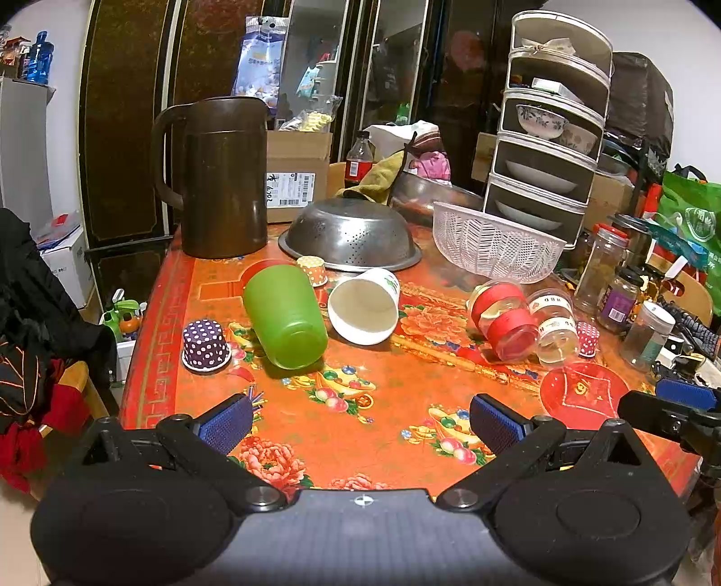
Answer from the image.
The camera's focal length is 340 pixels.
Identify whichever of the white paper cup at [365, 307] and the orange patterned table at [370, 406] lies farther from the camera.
The white paper cup.
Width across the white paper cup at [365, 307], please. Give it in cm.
7.2 centimetres.
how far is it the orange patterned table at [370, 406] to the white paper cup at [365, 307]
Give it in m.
0.098 metres.
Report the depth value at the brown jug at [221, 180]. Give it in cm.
43.8 centimetres.
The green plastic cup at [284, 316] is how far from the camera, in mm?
271 millimetres.
